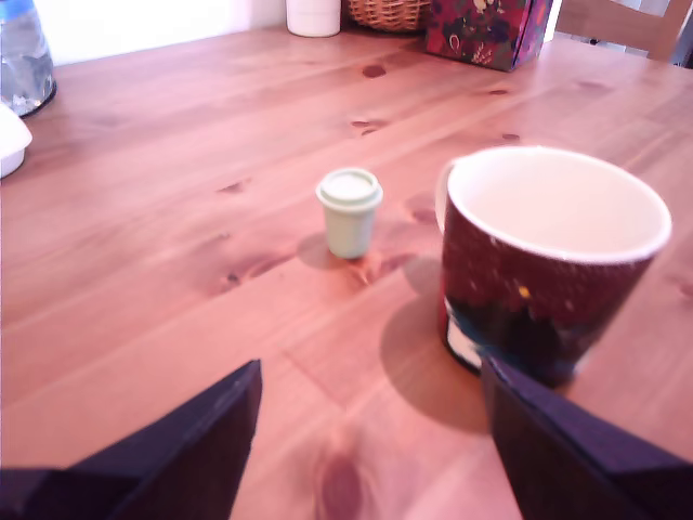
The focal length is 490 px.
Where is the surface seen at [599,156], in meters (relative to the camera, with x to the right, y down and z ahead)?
(0.200, -0.086, 0.393)

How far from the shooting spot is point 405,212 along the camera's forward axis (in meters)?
0.323

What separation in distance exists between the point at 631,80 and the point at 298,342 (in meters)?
0.510

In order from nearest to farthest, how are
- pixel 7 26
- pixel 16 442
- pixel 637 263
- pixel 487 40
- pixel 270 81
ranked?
pixel 637 263
pixel 16 442
pixel 7 26
pixel 270 81
pixel 487 40

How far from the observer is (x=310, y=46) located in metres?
0.603

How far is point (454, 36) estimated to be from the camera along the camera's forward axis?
1.830 feet

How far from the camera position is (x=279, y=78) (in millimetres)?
512

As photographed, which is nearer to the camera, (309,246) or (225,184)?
(309,246)

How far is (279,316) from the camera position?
0.246 meters

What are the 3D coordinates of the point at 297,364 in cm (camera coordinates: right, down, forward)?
(-2.4, 4.6, 22.3)

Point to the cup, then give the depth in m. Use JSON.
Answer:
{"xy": [547, 267], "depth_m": 0.165}

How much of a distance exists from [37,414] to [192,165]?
0.697 feet

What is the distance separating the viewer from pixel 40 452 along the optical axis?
0.613ft

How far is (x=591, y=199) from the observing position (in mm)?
217

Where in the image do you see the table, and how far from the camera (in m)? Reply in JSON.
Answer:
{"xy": [172, 248], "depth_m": 0.286}

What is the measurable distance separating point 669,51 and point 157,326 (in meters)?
0.773

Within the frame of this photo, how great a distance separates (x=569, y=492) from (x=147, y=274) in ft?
0.782

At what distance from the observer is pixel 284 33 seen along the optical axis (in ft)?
2.108

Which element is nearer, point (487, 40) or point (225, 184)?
point (225, 184)
